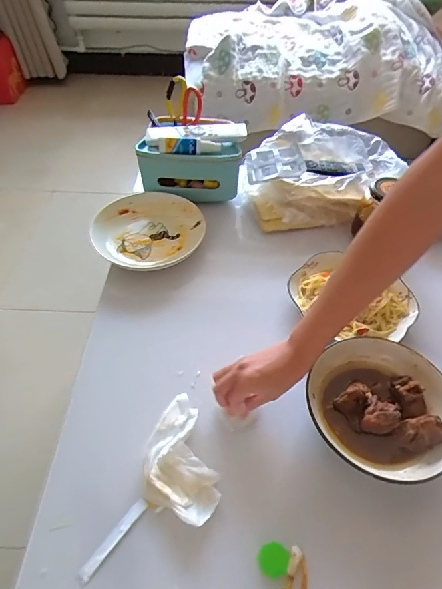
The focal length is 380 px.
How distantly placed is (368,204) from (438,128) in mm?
795

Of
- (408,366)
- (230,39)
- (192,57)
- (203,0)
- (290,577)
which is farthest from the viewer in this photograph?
(203,0)

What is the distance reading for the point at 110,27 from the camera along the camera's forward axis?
182.2 cm

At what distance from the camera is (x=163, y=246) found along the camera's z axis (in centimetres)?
69.3

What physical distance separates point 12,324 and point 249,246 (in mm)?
747

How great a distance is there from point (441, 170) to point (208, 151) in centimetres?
47.5

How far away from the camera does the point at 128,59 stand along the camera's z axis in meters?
2.087

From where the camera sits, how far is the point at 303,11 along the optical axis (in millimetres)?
1371

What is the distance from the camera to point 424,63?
1.174 metres

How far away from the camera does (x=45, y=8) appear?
1934 millimetres

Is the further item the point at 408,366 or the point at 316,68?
the point at 316,68

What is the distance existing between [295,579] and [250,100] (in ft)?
3.876

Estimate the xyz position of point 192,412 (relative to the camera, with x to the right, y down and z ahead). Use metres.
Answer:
(-0.037, 0.155, 0.496)

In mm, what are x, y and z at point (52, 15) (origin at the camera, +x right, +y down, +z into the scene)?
(-919, -1519, 2055)

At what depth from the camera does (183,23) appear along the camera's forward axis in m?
1.984

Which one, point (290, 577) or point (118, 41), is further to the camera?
point (118, 41)

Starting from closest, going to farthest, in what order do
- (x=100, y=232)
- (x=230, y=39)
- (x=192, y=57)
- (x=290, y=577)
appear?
1. (x=290, y=577)
2. (x=100, y=232)
3. (x=230, y=39)
4. (x=192, y=57)

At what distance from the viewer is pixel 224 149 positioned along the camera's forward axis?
0.704 m

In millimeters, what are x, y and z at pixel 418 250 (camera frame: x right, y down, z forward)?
(187, -41, 356)

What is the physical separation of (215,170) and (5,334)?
786mm

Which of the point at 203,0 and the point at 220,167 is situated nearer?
the point at 220,167

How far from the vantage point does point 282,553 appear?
400mm

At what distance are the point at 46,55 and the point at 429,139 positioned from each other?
189.2 centimetres
